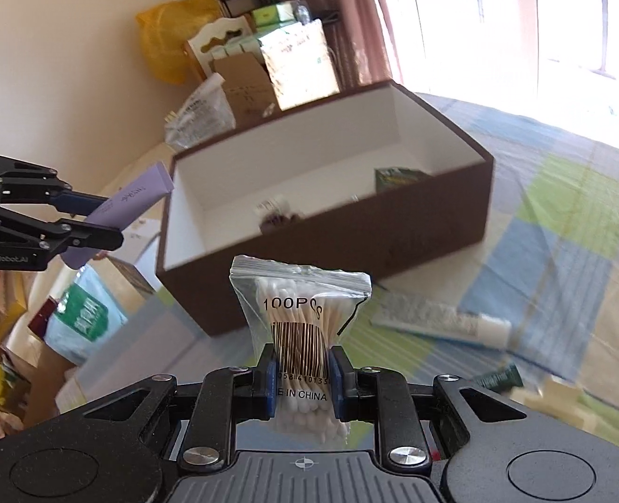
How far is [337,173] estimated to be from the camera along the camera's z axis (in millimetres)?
531

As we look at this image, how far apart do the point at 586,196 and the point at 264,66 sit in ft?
3.36

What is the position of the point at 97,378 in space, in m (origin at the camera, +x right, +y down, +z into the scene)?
(-0.279, 0.164, 0.380)

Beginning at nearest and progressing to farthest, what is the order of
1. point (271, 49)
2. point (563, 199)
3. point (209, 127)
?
1. point (563, 199)
2. point (271, 49)
3. point (209, 127)

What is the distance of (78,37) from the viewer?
3.549 ft

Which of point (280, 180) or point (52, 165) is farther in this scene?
point (52, 165)

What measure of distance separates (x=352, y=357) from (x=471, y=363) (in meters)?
0.12

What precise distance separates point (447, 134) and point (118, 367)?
495 mm

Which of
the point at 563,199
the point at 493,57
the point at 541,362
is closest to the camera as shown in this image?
the point at 541,362

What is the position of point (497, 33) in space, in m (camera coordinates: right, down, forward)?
(0.923, -1.090, 1.308)

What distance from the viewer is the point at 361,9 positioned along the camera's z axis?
1.28m

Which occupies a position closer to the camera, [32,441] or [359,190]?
[32,441]

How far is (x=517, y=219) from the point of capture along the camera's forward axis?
15.20 inches

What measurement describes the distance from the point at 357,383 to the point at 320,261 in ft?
0.80

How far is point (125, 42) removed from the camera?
1.25 m

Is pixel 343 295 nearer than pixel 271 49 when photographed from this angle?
Yes

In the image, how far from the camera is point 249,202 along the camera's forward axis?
1.769ft

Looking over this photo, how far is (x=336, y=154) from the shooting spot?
54.0 centimetres

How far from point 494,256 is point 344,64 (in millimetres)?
1455

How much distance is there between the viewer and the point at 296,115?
0.48m

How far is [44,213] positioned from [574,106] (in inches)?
99.97

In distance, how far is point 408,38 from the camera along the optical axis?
1.46 metres

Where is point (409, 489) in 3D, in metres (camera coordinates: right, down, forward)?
(0.017, 0.039, 0.046)
